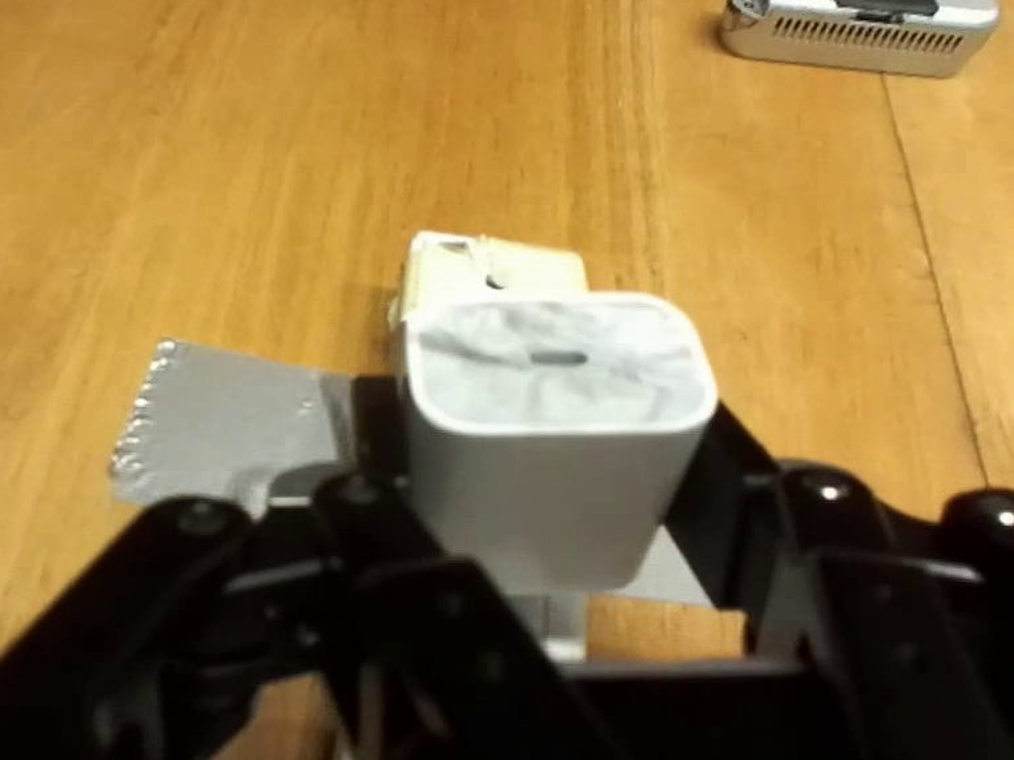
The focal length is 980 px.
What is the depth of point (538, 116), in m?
0.314
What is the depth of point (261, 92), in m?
0.310
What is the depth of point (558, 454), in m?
0.141
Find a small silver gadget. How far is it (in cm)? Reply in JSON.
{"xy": [869, 37], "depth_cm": 32.9}
